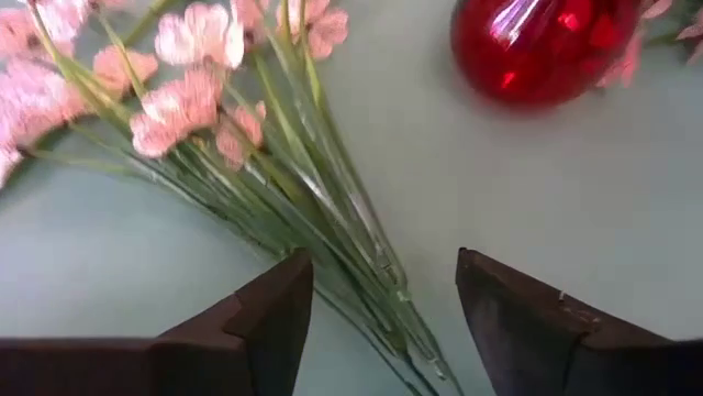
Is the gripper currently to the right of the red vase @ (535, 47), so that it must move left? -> Nope.
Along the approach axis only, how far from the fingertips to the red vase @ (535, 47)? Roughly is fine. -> 4 centimetres.
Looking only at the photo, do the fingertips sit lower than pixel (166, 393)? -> Nope.
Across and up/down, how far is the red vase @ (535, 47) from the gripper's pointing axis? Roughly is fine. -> Right: 6 centimetres, up: 6 centimetres.
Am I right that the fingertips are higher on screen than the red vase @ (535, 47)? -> Nope.
